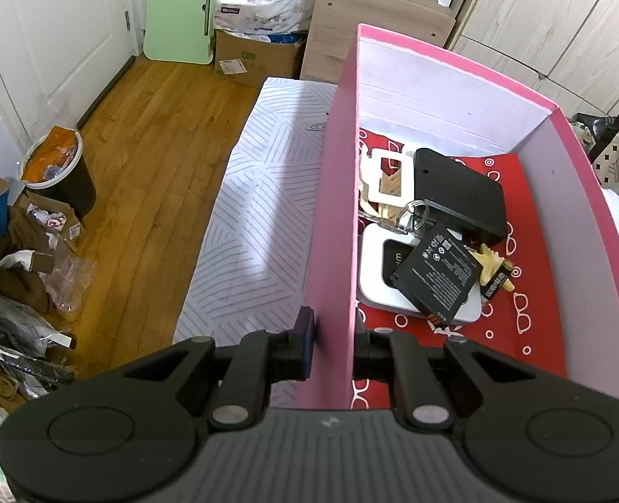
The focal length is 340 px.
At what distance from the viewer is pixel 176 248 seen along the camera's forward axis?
91.8cm

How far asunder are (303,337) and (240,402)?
43 millimetres

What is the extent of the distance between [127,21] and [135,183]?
0.83 metres

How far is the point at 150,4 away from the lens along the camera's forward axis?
1.06 meters

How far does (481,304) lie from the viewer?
8.79 inches

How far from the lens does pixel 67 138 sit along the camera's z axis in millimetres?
718

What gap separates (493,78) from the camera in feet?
0.73

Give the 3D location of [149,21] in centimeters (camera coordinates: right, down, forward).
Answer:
(-73.1, -99.2, 113.3)

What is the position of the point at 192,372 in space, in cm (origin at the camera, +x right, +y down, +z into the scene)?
(-2.8, 2.9, 7.4)

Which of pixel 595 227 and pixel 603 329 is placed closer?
pixel 603 329

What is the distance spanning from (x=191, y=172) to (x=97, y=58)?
69.5 cm

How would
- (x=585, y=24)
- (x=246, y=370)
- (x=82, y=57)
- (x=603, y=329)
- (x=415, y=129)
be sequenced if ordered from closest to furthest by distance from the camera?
(x=246, y=370) → (x=603, y=329) → (x=415, y=129) → (x=585, y=24) → (x=82, y=57)

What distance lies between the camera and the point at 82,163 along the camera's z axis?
2.654 feet

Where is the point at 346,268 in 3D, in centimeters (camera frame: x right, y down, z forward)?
(1.4, 0.6, 12.6)

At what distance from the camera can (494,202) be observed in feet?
0.81

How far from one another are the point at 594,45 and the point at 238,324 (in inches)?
51.29

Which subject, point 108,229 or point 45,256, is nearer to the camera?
point 45,256

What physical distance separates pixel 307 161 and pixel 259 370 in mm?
223

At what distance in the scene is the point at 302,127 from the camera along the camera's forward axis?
0.964 feet

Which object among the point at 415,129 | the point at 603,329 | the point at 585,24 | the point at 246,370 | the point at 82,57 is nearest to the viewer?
the point at 246,370

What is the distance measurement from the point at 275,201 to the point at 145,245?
2.605 ft

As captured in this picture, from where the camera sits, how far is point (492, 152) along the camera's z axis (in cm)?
29.3

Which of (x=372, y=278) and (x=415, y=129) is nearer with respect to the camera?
(x=372, y=278)
